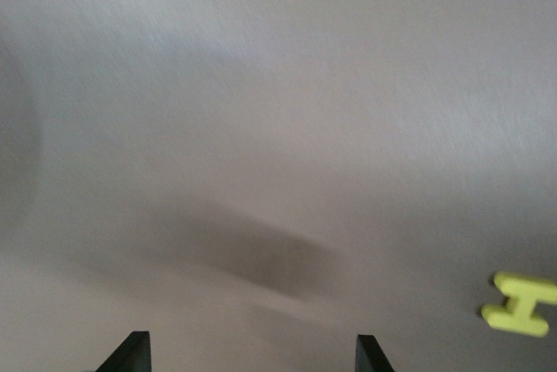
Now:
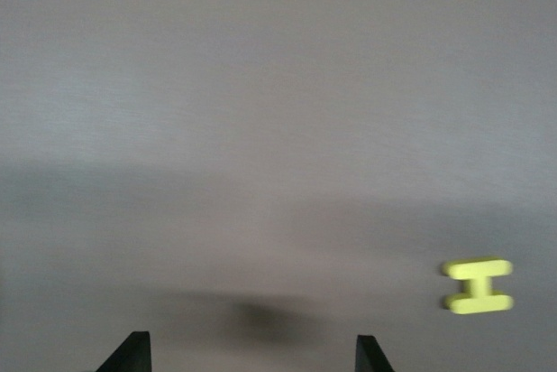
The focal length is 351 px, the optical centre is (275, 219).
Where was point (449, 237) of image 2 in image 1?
[512, 248]
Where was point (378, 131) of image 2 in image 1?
[486, 116]
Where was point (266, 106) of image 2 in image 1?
[373, 49]
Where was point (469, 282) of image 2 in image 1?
[514, 298]
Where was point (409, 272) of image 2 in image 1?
[457, 270]
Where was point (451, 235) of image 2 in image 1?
[515, 247]
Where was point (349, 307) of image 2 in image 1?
[384, 286]
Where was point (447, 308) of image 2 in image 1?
[481, 316]
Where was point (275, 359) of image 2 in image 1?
[294, 312]
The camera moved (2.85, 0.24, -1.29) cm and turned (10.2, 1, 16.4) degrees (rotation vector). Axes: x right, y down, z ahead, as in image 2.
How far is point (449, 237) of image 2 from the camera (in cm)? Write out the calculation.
Same point in image 1: (512, 248)
Lens distortion: small
With the camera's turn undone = (512, 248) rotated by (-10.2, -1, -16.4) degrees = (514, 242)
Parallax in x = 514 - 449 = 65 px
Pixels from centre = 514 - 275 = 239 px
Depth = (focal length * move right - pixels from centre * move ahead) / parallax = (351 * 2.85 - 239 * (-1.29)) / 65 = (1000.35 - (-308.31)) / 65 = 1308.66 / 65 = 20.1 cm
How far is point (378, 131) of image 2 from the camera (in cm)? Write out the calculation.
Same point in image 1: (486, 116)
Lens distortion: small
With the camera's turn undone = (486, 116) rotated by (-10.2, -1, -16.4) degrees = (441, 130)
Parallax in x = 441 - 378 = 63 px
Pixels from centre = 441 - 275 = 166 px
Depth = (focal length * move right - pixels from centre * move ahead) / parallax = (351 * 2.85 - 166 * (-1.29)) / 63 = (1000.35 - (-214.14)) / 63 = 1214.49 / 63 = 19.3 cm
